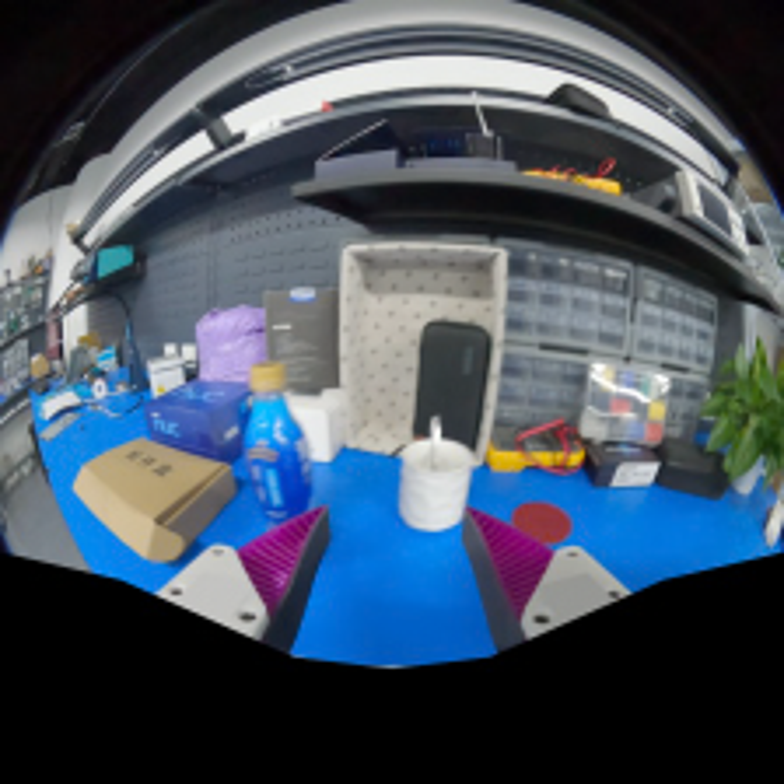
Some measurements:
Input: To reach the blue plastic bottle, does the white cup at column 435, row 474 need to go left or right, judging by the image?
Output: left
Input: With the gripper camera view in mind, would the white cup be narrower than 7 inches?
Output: yes
